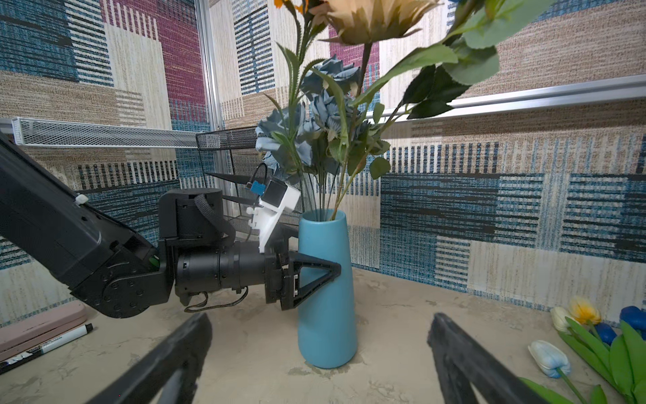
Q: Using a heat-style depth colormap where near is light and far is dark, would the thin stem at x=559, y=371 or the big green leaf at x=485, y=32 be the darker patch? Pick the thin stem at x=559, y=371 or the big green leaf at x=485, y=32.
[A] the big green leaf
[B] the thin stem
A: [B] the thin stem
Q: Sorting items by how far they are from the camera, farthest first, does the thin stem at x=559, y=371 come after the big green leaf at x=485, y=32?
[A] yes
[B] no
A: [B] no
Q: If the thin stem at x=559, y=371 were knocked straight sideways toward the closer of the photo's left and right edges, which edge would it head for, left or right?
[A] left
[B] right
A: [B] right
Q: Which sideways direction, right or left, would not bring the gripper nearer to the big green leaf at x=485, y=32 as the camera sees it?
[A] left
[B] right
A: [A] left
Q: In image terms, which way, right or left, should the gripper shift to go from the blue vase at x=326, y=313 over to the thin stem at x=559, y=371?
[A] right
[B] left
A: [A] right
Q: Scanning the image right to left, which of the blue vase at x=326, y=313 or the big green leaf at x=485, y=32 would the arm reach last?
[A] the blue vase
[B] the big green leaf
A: [A] the blue vase
